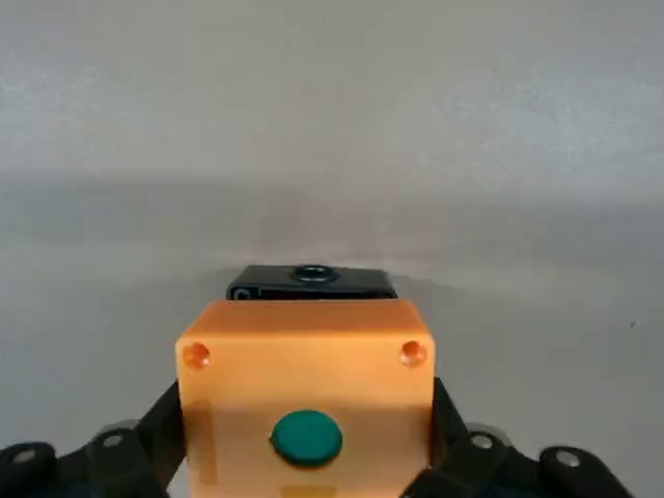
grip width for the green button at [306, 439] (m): 0.020
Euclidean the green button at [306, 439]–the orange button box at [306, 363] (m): 0.024
